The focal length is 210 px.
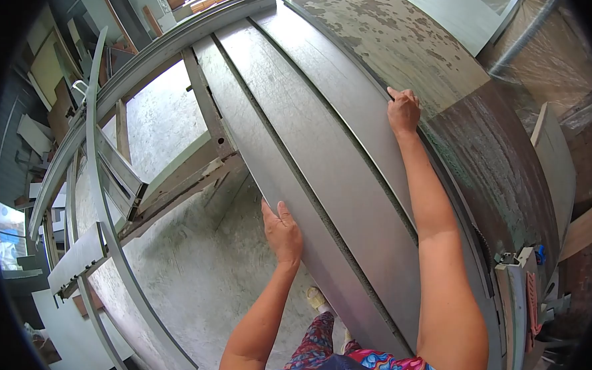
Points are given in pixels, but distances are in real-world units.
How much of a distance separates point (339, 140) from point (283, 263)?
0.902ft

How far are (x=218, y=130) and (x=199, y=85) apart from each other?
0.177 m

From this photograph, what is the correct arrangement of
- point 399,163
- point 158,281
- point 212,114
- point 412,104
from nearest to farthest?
point 412,104 < point 399,163 < point 212,114 < point 158,281

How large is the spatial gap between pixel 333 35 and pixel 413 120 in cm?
36.7

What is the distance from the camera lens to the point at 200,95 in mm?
475

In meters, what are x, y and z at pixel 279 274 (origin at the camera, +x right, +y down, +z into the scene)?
(-0.029, 0.156, 0.335)

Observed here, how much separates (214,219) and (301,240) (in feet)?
3.214

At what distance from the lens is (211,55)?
500 mm

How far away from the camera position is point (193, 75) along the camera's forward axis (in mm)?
489

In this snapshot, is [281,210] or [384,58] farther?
[384,58]

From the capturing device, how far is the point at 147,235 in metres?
1.128

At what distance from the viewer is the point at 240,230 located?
46.93 inches

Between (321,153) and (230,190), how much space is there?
37.15 inches

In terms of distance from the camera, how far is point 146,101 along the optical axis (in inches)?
52.03

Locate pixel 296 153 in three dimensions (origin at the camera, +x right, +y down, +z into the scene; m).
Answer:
(0.001, -0.065, 0.428)

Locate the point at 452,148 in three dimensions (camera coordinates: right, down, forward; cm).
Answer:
(39.6, -9.2, 40.7)

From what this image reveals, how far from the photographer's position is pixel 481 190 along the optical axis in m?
0.373

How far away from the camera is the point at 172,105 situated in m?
1.347

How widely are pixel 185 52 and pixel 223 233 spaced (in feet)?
3.284

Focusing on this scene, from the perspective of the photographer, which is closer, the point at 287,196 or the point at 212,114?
the point at 287,196

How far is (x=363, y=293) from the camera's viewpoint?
360 millimetres

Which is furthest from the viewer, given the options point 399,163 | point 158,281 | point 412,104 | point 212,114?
point 158,281
